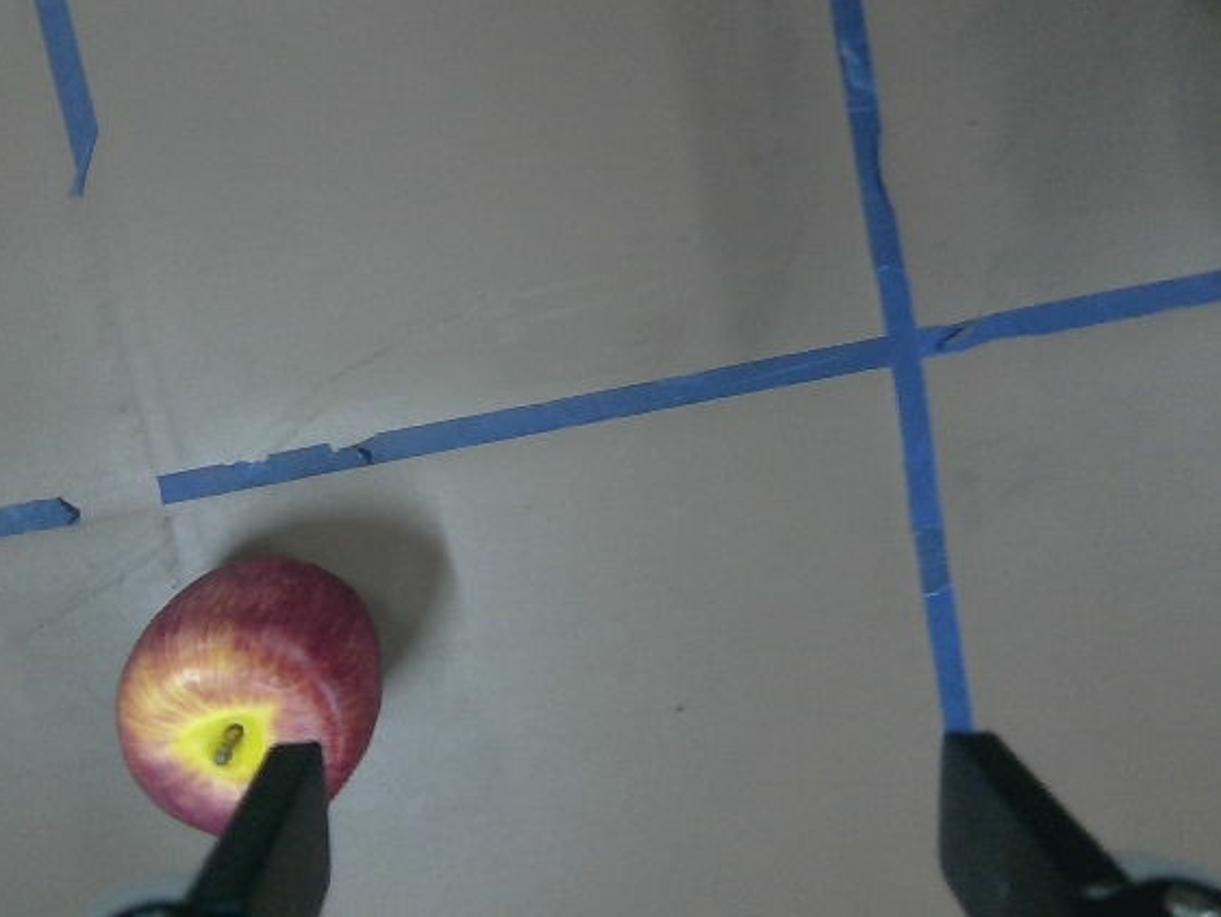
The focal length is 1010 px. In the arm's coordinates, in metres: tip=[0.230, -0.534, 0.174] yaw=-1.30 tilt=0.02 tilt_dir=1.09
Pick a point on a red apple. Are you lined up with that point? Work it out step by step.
Red apple: at (259, 657)
Spot straight below the gripper: (598, 518)
Offset right in the image ≈ -0.095 m
Offset up in the image ≈ -0.025 m
Image right, in the arm's axes = (cos(yaw), sin(yaw)) = (cos(-1.30), sin(-1.30)) = (0.267, -0.964)
Image up, in the arm's axes = (-sin(yaw), cos(yaw)) = (0.964, 0.267)
Move = offset right * image right + offset up * image up = -0.095 * (0.267, -0.964) + (-0.025) * (0.964, 0.267) = (-0.049, 0.085) m
Target = tip + move = (0.230, -0.534) + (-0.049, 0.085) = (0.181, -0.449) m
Length of the move = sqrt((-0.049)^2 + 0.085^2) = 0.098 m
Lined up (within 0.02 m)? 0.098 >= 0.02, so no
